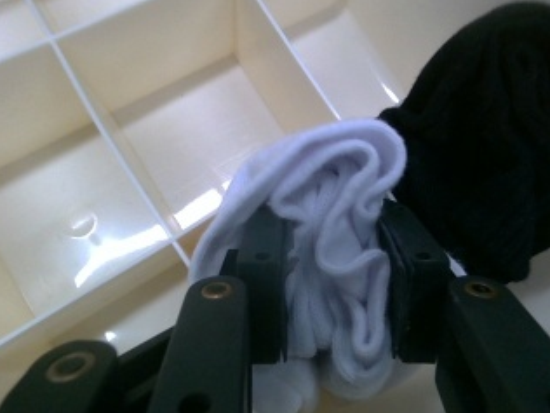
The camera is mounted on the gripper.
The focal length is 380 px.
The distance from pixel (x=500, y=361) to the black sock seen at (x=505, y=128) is six centimetres.
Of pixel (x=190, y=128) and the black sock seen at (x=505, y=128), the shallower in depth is the black sock seen at (x=505, y=128).
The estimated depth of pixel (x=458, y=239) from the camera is nine centimetres.
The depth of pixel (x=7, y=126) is twelve centimetres.
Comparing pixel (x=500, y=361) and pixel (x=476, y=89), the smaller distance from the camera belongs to pixel (x=500, y=361).
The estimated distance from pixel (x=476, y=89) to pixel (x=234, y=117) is nine centimetres.
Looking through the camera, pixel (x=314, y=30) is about seventeen centimetres away.
